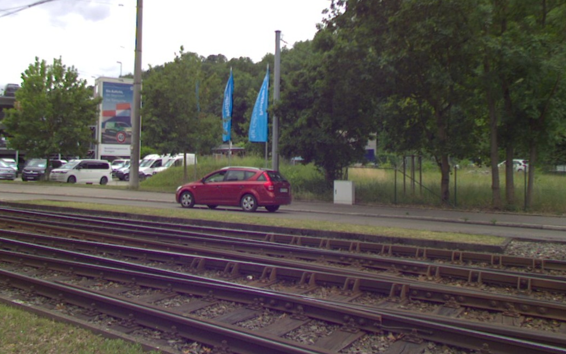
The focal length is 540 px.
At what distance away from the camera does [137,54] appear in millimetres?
29353

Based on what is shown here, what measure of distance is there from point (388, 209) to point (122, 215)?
412 inches

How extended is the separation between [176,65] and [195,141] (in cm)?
422

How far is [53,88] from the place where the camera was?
3385 centimetres

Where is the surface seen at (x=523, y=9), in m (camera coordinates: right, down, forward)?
(8.33, -5.72, 19.66)

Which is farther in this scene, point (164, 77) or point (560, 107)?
point (164, 77)

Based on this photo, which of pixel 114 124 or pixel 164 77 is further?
pixel 114 124

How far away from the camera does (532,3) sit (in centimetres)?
1773

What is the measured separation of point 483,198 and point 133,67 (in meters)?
18.8

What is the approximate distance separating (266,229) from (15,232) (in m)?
5.62

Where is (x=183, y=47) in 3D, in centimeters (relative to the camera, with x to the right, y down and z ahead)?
(-554, -694, 2915)

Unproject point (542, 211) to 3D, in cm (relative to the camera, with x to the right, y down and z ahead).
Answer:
(896, 111, 2024)

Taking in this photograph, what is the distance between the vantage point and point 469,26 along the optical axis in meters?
18.0

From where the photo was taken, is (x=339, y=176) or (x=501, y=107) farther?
(x=339, y=176)

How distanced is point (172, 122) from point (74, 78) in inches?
416

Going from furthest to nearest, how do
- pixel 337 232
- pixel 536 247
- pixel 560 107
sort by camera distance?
1. pixel 560 107
2. pixel 337 232
3. pixel 536 247

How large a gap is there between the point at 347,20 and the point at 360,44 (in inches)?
160

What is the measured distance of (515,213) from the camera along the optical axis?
2014 cm

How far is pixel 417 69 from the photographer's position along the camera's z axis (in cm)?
2018

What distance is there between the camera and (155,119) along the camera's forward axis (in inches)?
1081

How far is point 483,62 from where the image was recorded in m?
19.5

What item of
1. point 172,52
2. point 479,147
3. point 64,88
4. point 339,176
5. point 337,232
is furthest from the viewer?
point 64,88

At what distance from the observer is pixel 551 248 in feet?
34.7
